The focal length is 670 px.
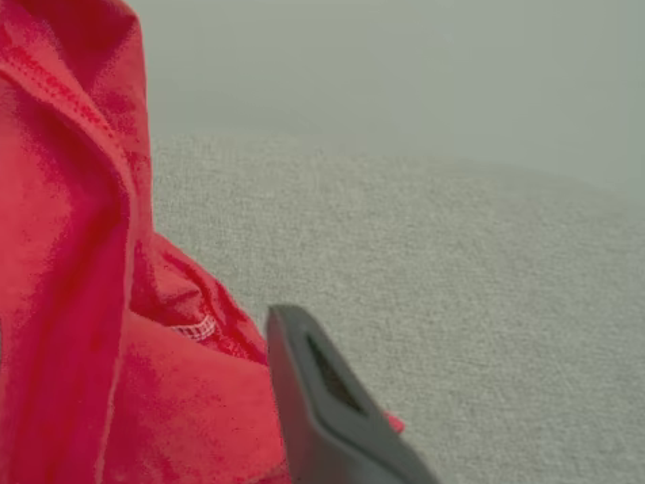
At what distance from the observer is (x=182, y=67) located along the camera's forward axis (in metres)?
0.675

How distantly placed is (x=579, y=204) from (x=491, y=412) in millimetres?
212

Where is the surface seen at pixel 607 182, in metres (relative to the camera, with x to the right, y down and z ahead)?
(0.295, -0.063, 0.854)

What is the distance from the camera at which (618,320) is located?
33.1 centimetres

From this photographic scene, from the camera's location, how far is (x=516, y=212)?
39.6cm

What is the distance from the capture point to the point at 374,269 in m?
0.308

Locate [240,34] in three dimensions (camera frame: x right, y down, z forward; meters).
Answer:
(-0.079, -0.203, 0.671)

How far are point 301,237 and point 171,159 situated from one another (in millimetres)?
84

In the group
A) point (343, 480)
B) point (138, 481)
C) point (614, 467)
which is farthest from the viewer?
point (614, 467)

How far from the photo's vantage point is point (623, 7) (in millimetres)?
737

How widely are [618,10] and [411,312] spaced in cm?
55.9

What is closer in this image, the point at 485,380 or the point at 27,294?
the point at 27,294

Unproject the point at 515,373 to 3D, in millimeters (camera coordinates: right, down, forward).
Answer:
(68, 49, 279)

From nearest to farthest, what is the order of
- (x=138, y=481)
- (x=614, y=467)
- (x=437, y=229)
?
(x=138, y=481), (x=614, y=467), (x=437, y=229)

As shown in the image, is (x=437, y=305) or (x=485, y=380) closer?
(x=485, y=380)

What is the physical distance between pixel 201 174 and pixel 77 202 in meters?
0.204

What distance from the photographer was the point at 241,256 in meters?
0.285

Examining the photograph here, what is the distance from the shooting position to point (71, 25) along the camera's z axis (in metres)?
0.162

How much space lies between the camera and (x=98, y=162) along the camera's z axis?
0.139 meters

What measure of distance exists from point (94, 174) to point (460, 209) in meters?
0.268

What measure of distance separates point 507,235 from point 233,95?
407mm

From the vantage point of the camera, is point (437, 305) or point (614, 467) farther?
point (437, 305)

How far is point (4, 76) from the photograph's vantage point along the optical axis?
0.136 metres
